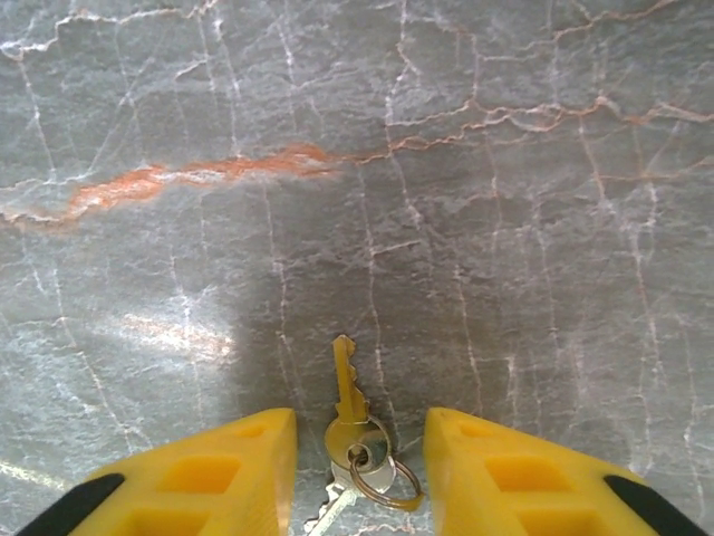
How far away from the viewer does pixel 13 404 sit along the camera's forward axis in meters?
0.10

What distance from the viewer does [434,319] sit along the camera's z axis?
0.285 feet

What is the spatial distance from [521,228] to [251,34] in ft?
0.20

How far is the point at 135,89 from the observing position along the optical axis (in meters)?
0.08

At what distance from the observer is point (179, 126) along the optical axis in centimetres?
8.2

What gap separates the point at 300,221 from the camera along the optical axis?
0.276 feet

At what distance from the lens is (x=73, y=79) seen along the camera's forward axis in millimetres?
81

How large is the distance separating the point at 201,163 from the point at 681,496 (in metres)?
0.12

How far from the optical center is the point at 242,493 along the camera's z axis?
61 mm

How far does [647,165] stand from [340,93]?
57 millimetres

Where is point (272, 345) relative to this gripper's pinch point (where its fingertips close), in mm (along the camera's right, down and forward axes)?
(-19, -18, -3)

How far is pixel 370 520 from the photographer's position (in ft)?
0.32

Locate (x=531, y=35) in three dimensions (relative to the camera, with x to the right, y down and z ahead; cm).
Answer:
(2.9, -4.0, 7.5)

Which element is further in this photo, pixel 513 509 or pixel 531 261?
pixel 531 261

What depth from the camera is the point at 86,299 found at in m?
0.09

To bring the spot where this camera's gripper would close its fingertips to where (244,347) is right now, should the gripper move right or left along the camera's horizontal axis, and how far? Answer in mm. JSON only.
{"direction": "left", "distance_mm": 25}

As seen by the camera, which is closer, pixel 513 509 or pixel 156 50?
pixel 513 509

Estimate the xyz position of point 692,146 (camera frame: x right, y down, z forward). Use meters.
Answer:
(0.059, -0.021, 0.077)

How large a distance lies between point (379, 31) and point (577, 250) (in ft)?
0.18

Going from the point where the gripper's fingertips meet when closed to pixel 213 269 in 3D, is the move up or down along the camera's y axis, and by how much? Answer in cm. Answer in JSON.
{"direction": "up", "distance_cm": 3.4}

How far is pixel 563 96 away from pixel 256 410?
86 mm

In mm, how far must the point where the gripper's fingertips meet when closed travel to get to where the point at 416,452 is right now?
13

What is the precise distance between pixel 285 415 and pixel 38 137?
0.237ft

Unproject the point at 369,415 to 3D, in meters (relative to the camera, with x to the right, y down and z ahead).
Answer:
(0.002, 0.032, 0.091)
